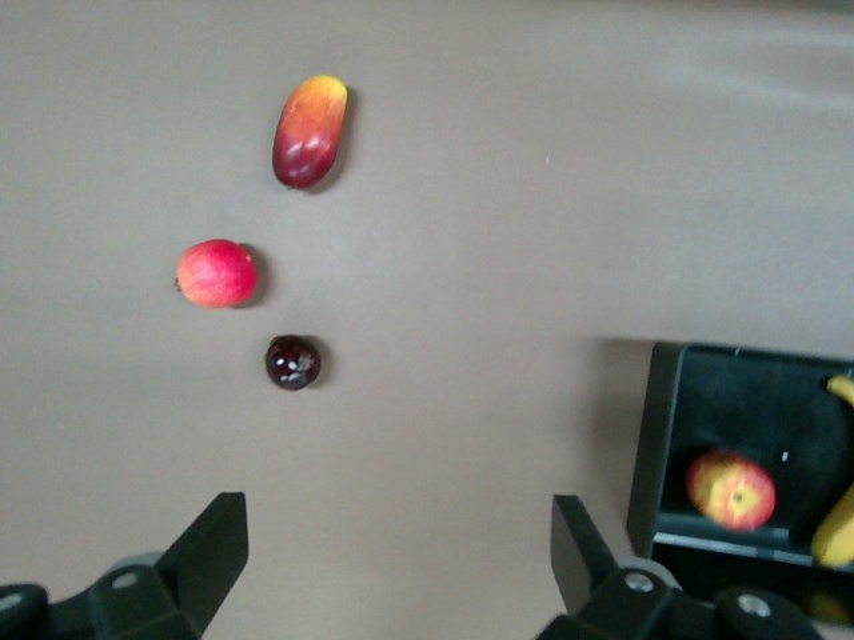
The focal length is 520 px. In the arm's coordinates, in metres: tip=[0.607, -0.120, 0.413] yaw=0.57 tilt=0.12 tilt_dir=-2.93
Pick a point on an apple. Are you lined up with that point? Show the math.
Apple: pixel (730, 487)
Going straight down, the gripper lands at: (463, 363)
Error right in the image: about 0.256 m
Error up in the image: about -0.113 m
Image right, in the arm's axes = (cos(yaw), sin(yaw)) = (cos(0.57), sin(0.57)) = (0.842, 0.540)
Image up, in the arm's axes = (-sin(yaw), cos(yaw)) = (-0.540, 0.842)
Move = error right * image right + error up * image up = 0.256 * (0.842, 0.540) + (-0.113) * (-0.540, 0.842) = (0.277, 0.043) m
Goal = tip + move = (0.607, -0.120) + (0.277, 0.043) = (0.884, -0.077) m
Length of the move = sqrt(0.277^2 + 0.043^2) = 0.280 m
Lined up (within 0.02 m)? 0.280 >= 0.02, so no
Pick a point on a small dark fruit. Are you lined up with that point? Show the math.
Small dark fruit: pixel (291, 359)
Going straight down, the gripper lands at: (463, 363)
Error right in the image: about -0.179 m
Error up in the image: about 0.012 m
Image right, in the arm's axes = (cos(yaw), sin(yaw)) = (cos(0.57), sin(0.57)) = (0.842, 0.540)
Image up, in the arm's axes = (-sin(yaw), cos(yaw)) = (-0.540, 0.842)
Move = error right * image right + error up * image up = -0.179 * (0.842, 0.540) + 0.012 * (-0.540, 0.842) = (-0.157, -0.087) m
Goal = tip + move = (0.607, -0.120) + (-0.157, -0.087) = (0.450, -0.207) m
Length of the move = sqrt((-0.157)^2 + (-0.087)^2) = 0.179 m
Lined up (within 0.02 m)? 0.179 >= 0.02, so no
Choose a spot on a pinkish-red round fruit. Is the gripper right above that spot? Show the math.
Pinkish-red round fruit: pixel (218, 276)
Going straight down, the gripper lands at: (463, 363)
Error right in the image: about -0.251 m
Error up in the image: about 0.100 m
Image right, in the arm's axes = (cos(yaw), sin(yaw)) = (cos(0.57), sin(0.57)) = (0.842, 0.540)
Image up, in the arm's axes = (-sin(yaw), cos(yaw)) = (-0.540, 0.842)
Move = error right * image right + error up * image up = -0.251 * (0.842, 0.540) + 0.100 * (-0.540, 0.842) = (-0.265, -0.051) m
Goal = tip + move = (0.607, -0.120) + (-0.265, -0.051) = (0.342, -0.171) m
Length of the move = sqrt((-0.265)^2 + (-0.051)^2) = 0.270 m
Lined up (within 0.02 m)? 0.270 >= 0.02, so no
